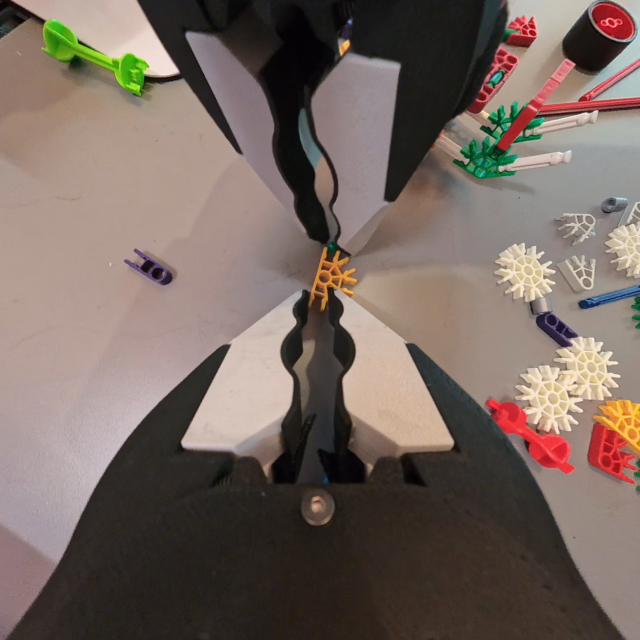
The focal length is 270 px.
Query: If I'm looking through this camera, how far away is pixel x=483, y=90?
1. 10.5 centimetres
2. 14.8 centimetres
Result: 2. 14.8 centimetres
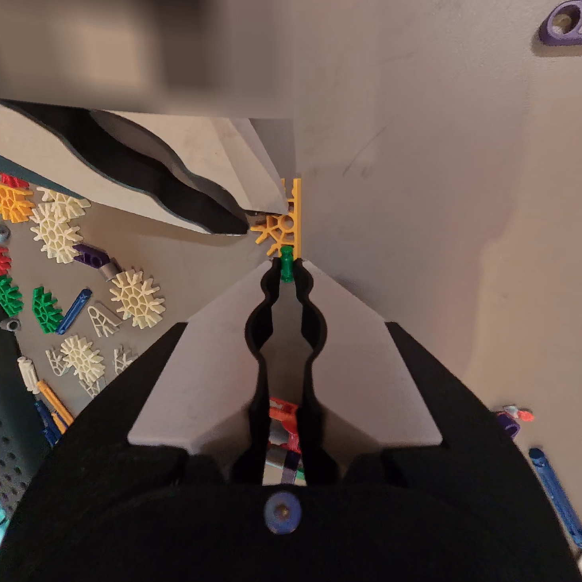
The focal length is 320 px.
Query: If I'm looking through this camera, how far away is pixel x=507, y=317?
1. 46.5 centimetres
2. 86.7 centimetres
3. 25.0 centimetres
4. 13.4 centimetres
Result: 4. 13.4 centimetres
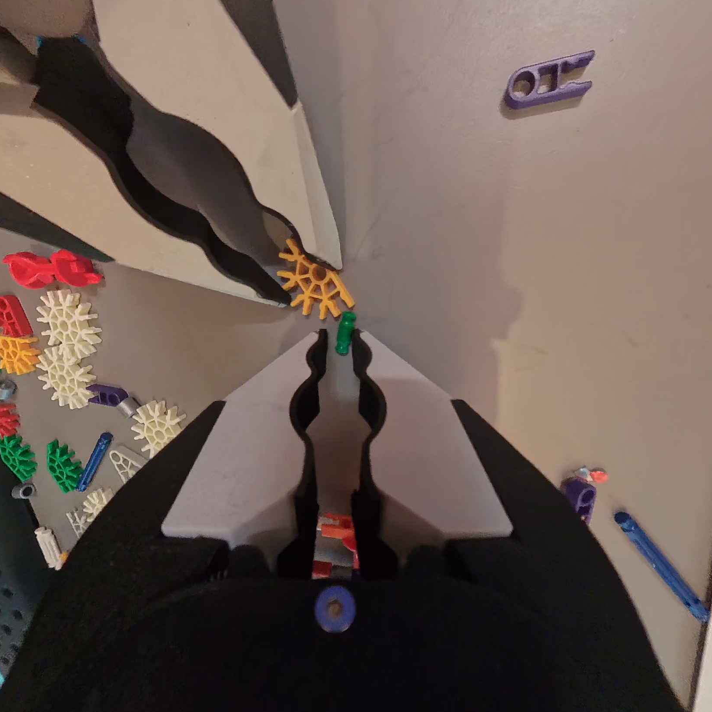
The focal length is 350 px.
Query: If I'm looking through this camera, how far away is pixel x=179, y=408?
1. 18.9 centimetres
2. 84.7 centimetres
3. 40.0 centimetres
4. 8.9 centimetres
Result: 1. 18.9 centimetres
